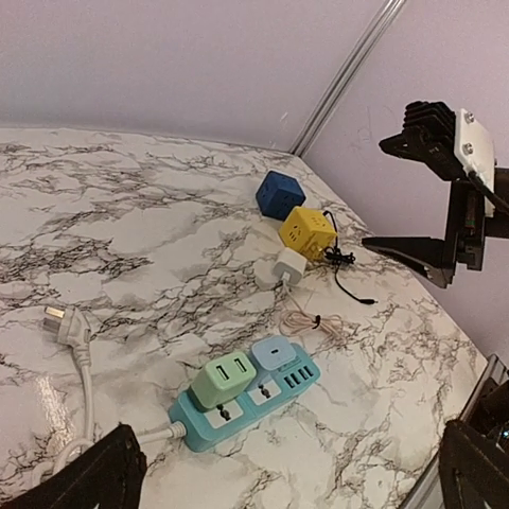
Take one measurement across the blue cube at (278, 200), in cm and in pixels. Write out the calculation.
Real size ≈ 7.9 cm
Opposite edges: (270, 217), (290, 177)
Apparent size = sqrt((290 - 270)^2 + (217 - 177)^2) = 45 px
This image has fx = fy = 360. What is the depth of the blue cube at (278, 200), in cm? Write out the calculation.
Depth = focal length * real size / apparent size = 360 * 7.9 / 45 = 63.2 cm
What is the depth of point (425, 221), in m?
0.77
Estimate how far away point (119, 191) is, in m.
0.46
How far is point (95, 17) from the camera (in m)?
0.41
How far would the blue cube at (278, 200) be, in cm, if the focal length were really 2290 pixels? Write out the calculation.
Depth = focal length * real size / apparent size = 2290 * 7.9 / 45 = 402.0 cm
